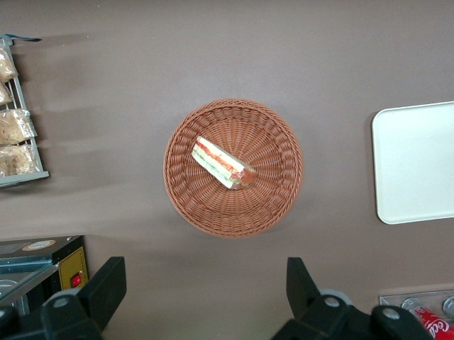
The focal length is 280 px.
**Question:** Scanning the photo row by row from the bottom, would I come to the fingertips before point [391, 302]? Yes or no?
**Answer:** No.

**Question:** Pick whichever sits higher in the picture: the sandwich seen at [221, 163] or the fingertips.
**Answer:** The sandwich seen at [221, 163].

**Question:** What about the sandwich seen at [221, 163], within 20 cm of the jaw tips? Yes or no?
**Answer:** No.

